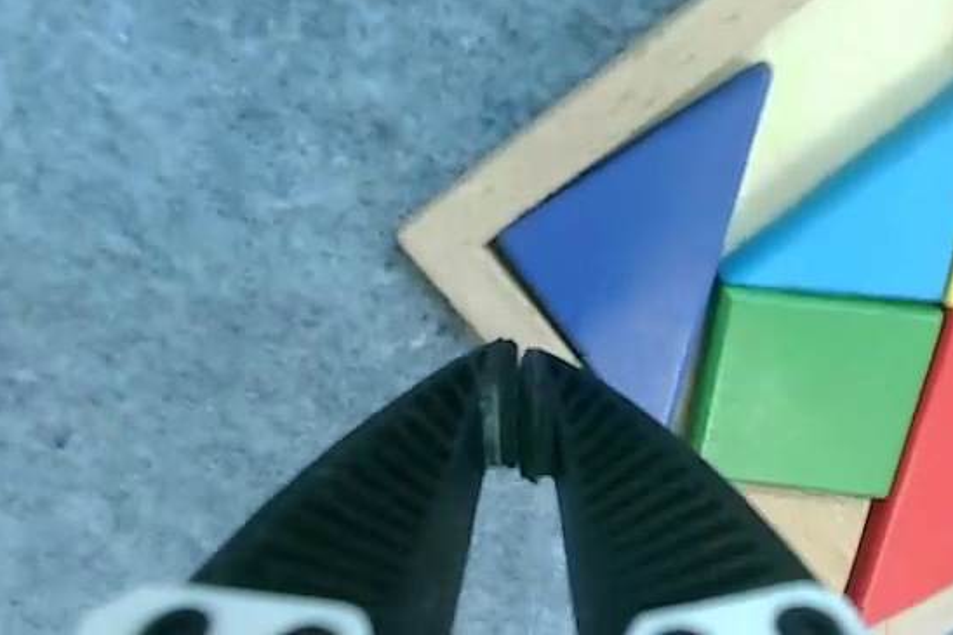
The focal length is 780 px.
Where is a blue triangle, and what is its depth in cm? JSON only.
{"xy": [618, 256], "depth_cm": 12.0}
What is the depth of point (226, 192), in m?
0.126
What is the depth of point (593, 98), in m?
0.114
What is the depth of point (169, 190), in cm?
12.6
